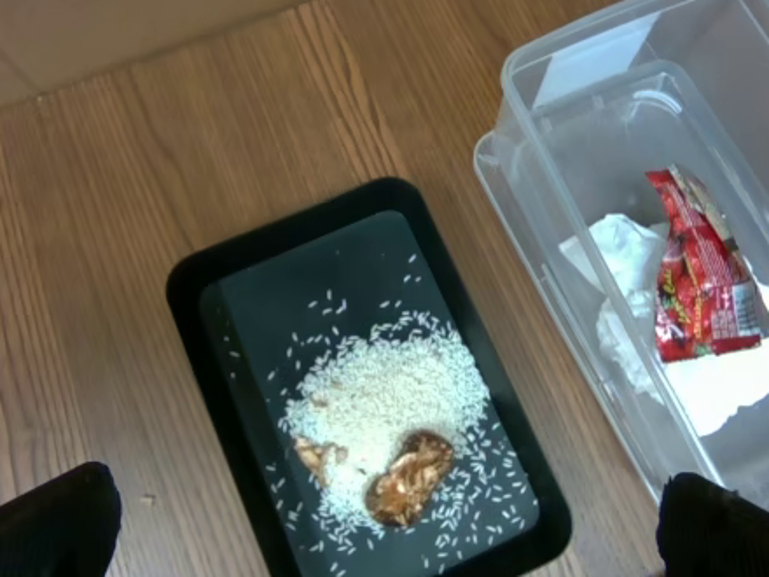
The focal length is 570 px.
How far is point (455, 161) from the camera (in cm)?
44.1
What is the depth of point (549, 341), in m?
0.41
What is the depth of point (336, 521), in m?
0.38
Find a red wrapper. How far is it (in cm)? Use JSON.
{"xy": [713, 320], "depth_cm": 35.9}
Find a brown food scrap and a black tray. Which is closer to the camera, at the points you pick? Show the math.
Brown food scrap: at (399, 493), depth ≈ 38.0 cm
Black tray: at (341, 249), depth ≈ 42.3 cm
Depths: 38.0 < 42.3
Answer: brown food scrap
